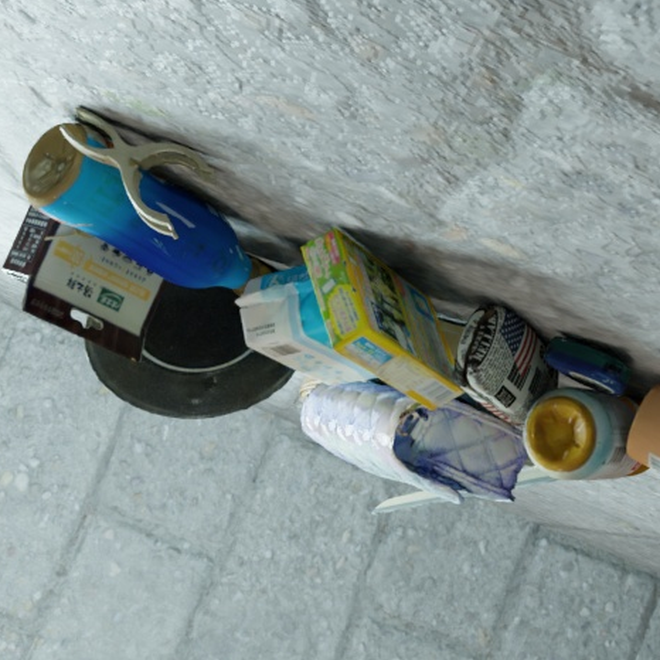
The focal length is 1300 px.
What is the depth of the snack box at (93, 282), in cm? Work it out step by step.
Edge pixels: (9, 250), (149, 316)
Real size ≈ 11.5 cm
Size in pixels = √((149 - 9)² + (316 - 250)²) = 155 px
Distance from the camera = focal length × real size / size in pixels = 1300 × 11.5 / 155 = 96.5 cm
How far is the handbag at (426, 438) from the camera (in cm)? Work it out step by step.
Edge pixels: (299, 396), (519, 475)
Real size ≈ 19.2 cm
Size in pixels = √((519 - 299)² + (475 - 396)²) = 234 px
Distance from the camera = focal length × real size / size in pixels = 1300 × 19.2 / 234 = 106.7 cm
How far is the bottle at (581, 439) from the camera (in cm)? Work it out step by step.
Edge pixels: (522, 434), (629, 434)
Real size ≈ 8.2 cm
Size in pixels = 629 - 522 = 107 px
Distance from the camera = focal length × real size / size in pixels = 1300 × 8.2 / 107 = 99.6 cm
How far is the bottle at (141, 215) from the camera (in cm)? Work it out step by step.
Edge pixels: (33, 146), (260, 272)
Real size ≈ 18.6 cm
Size in pixels = √((260 - 33)² + (272 - 146)²) = 260 px
Distance from the camera = focal length × real size / size in pixels = 1300 × 18.6 / 260 = 93.0 cm
